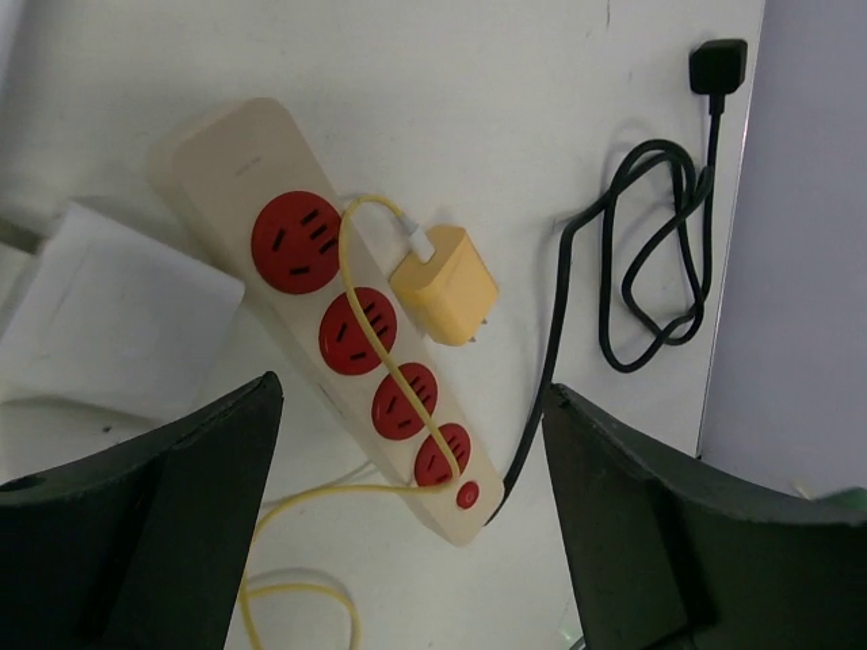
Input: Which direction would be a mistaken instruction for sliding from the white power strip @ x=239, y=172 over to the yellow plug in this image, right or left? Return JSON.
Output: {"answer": "left"}
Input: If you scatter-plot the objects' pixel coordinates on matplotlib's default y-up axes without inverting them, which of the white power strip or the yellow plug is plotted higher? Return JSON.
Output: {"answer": "the yellow plug"}
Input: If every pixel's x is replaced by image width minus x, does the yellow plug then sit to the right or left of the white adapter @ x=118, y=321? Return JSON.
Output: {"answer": "left"}
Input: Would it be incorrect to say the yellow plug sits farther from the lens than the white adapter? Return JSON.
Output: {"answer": "no"}
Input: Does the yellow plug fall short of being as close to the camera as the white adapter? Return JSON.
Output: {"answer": "yes"}
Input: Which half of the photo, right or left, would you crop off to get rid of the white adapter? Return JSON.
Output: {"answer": "left"}
